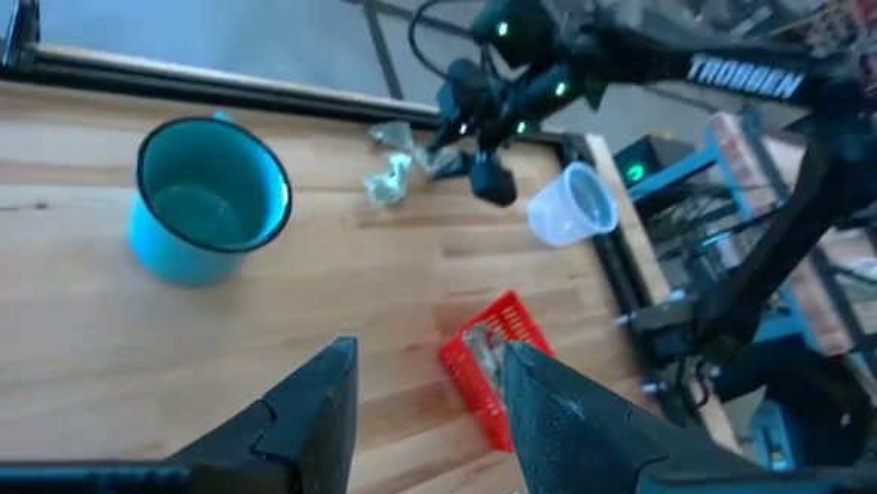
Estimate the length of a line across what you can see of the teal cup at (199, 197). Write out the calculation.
Actual span ≈ 13.3 cm
Edges: (139, 258), (258, 139)
Span in pixels = √((258 - 139)² + (258 - 139)²) = 168 px
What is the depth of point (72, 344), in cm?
35.7
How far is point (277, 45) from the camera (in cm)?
181.5
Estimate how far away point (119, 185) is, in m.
0.415
